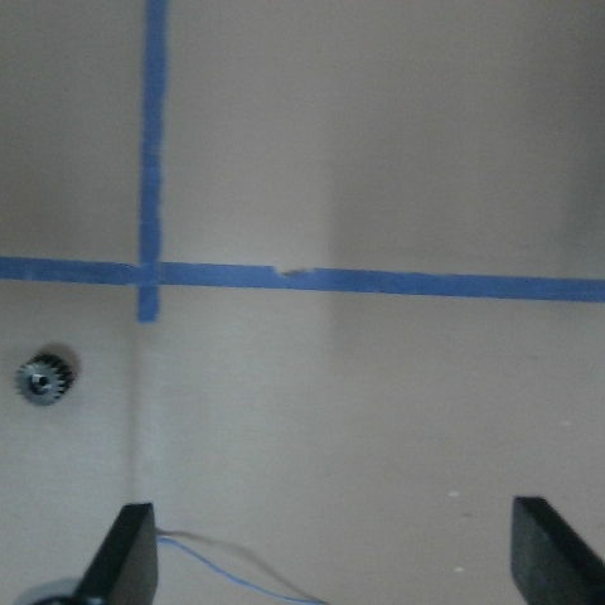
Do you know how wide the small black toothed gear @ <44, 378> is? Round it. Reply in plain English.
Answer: It's about 1 inch across.
